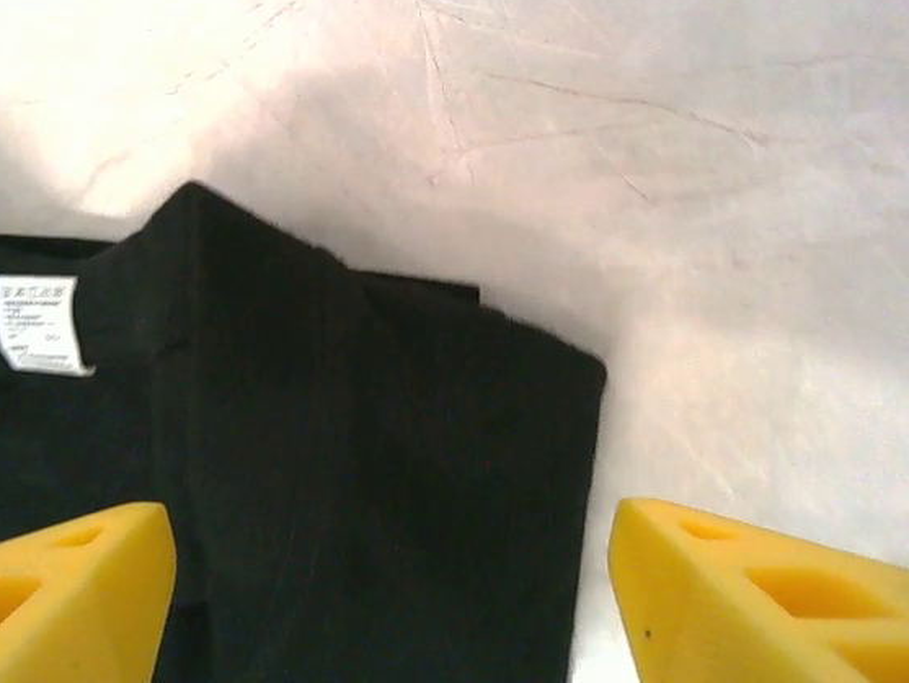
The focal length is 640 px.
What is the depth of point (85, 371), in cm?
17.1
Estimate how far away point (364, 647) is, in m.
0.133
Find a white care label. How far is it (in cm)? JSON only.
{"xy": [36, 324], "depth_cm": 16.9}
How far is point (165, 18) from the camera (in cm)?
16.8
